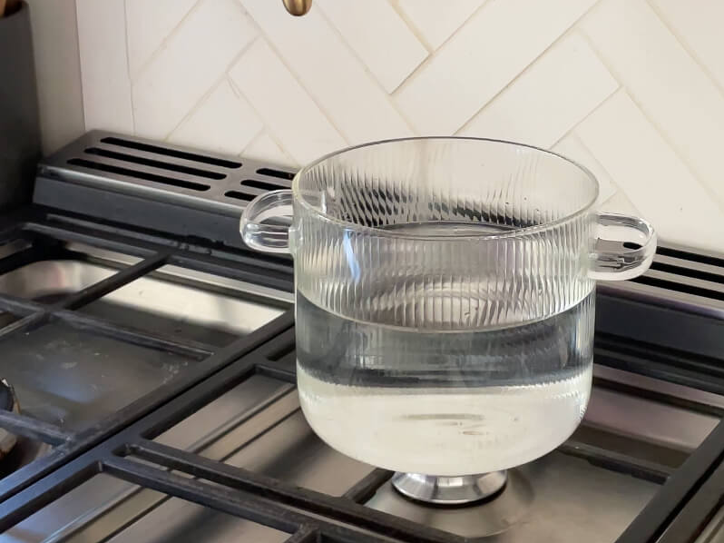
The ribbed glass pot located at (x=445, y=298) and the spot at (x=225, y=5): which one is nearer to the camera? ribbed glass pot located at (x=445, y=298)
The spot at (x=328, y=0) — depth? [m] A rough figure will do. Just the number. 1.5
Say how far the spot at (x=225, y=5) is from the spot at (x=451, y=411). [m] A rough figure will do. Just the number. 0.5
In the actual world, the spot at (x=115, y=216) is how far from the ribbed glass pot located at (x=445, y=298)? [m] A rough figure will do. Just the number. 0.4
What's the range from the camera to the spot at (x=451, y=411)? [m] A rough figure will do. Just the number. 1.2
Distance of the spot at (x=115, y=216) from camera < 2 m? yes
